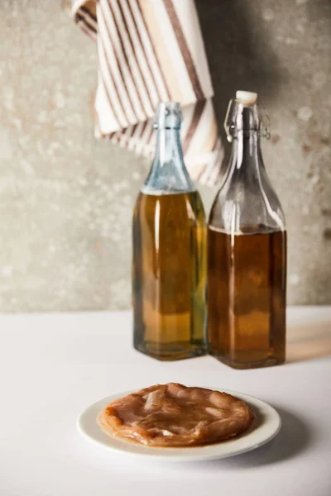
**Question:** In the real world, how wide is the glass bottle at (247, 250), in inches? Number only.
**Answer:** 3.5

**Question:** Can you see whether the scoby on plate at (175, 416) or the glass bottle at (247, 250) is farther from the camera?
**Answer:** glass bottle

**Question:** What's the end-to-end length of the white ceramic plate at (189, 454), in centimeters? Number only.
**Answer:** 18.9

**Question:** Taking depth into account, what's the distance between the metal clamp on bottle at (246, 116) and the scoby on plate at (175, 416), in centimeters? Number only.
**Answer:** 39.8

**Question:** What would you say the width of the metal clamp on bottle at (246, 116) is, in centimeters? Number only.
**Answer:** 5.9

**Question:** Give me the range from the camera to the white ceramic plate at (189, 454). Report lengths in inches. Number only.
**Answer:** 40.4

